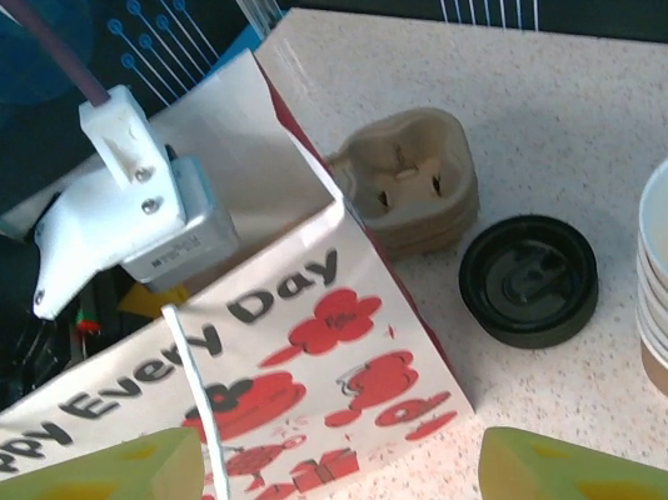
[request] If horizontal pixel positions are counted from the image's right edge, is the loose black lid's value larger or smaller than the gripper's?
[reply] smaller
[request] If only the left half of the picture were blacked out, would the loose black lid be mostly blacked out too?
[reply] no
